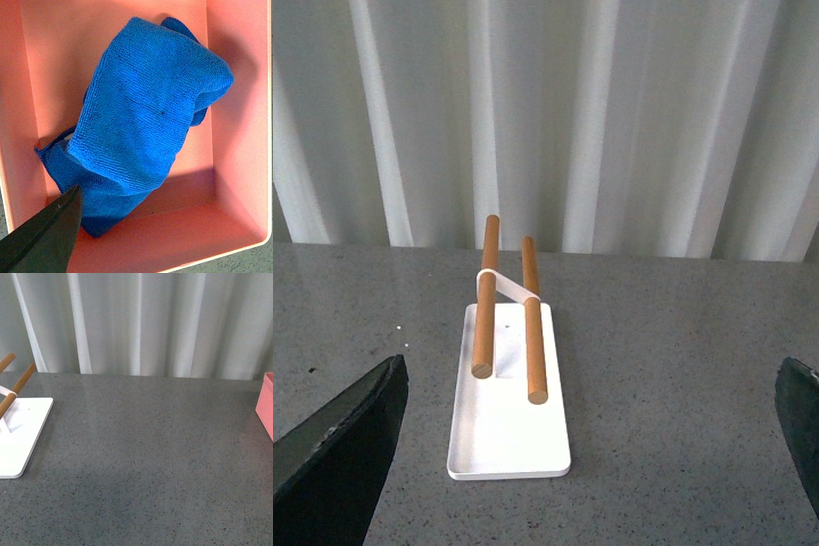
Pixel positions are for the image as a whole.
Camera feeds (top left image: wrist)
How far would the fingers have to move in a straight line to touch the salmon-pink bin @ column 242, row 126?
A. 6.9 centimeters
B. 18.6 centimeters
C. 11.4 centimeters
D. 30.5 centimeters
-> B. 18.6 centimeters
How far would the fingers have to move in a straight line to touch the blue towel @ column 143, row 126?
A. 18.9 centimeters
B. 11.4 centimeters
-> B. 11.4 centimeters
